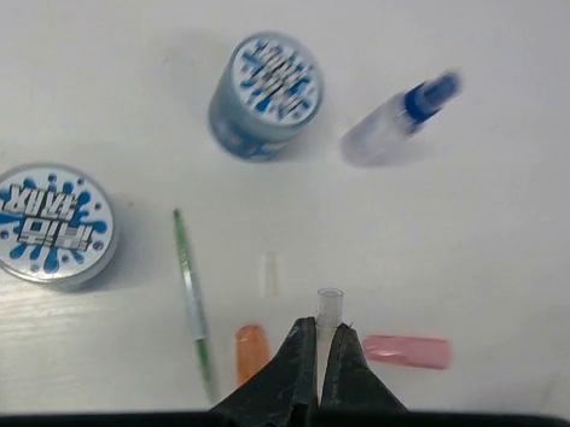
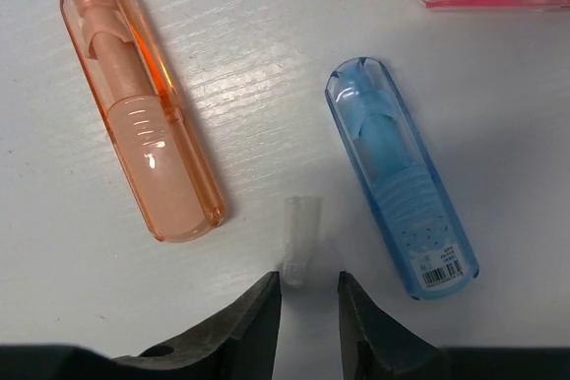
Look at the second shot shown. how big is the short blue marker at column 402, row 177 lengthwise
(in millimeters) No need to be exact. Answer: That's around 82 mm.
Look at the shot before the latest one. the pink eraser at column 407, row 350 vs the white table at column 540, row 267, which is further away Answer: The white table is farther.
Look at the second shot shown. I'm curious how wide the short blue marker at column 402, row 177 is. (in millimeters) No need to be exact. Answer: I'd say 24 mm.
